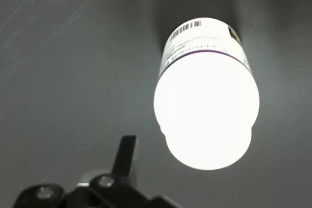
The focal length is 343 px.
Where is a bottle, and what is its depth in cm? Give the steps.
Position in the image: (205, 93)
Endpoints: (154, 113), (253, 77)
Apparent span = √((253 - 154)² + (113 - 77)²) = 105 px
Real span ≈ 5.2 cm
Depth = focal length · real span / apparent span = 343 · 5.2 / 105 = 17.0 cm
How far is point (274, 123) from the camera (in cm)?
27.0
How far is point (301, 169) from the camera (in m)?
0.292
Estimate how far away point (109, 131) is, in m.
0.282
